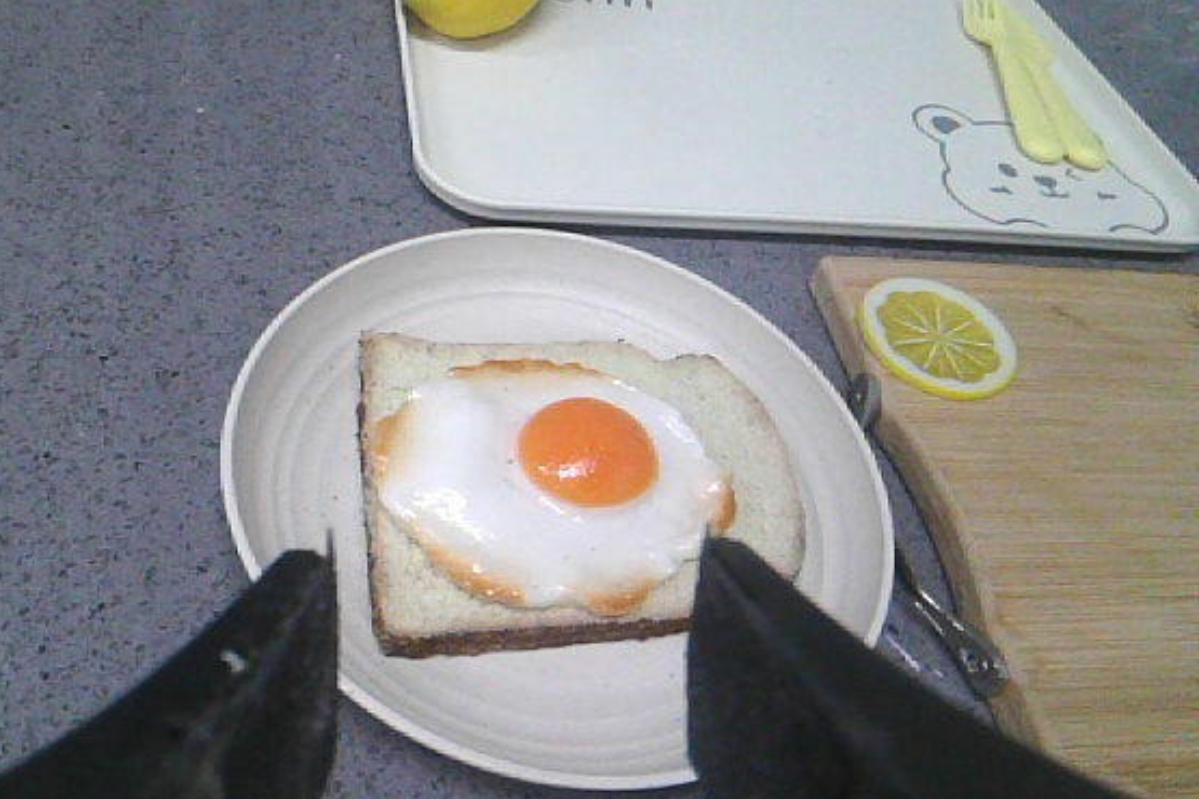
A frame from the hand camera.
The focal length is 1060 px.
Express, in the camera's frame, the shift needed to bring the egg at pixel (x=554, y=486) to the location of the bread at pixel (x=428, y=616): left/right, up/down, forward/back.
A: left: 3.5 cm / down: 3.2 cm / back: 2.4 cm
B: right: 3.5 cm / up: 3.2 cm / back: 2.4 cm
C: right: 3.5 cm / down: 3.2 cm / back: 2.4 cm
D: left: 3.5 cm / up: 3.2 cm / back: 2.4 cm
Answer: A
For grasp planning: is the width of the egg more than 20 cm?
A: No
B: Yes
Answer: A
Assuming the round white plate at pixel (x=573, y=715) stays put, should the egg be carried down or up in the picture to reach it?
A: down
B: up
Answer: A
